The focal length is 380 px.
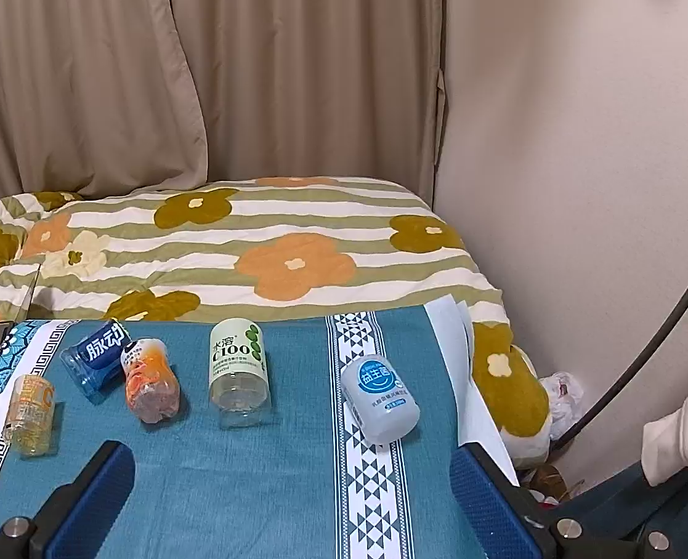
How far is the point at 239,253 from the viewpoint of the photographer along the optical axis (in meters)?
0.959

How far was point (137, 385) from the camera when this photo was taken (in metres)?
0.324

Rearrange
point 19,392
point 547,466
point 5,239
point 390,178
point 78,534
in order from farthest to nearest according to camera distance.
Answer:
1. point 390,178
2. point 5,239
3. point 547,466
4. point 19,392
5. point 78,534

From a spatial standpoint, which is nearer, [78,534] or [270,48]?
[78,534]

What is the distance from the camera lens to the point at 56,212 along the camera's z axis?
1161 millimetres

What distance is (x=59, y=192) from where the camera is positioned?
1317 mm

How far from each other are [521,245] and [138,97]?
4.488 feet

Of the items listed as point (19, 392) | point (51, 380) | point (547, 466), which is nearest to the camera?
point (19, 392)

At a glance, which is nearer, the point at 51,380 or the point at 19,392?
the point at 19,392

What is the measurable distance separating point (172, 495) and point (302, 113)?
139.0cm

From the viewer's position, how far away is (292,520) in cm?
28.4

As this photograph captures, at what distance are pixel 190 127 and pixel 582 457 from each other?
4.976ft

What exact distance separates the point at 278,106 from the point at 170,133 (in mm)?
423

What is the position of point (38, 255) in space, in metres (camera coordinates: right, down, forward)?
(-0.994, -0.124, 0.954)

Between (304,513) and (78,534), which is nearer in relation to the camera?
(78,534)

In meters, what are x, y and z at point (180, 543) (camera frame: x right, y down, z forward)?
(-0.138, 0.229, 0.248)

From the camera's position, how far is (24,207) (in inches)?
45.03

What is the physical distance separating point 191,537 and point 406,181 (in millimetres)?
1542

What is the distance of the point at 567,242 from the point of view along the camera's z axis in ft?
2.622

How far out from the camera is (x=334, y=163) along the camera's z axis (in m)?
1.533

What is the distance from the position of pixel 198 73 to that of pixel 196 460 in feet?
4.352

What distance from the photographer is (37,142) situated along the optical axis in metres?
1.128

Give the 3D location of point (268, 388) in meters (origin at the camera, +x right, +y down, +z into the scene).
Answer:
(-0.084, 0.122, 0.406)
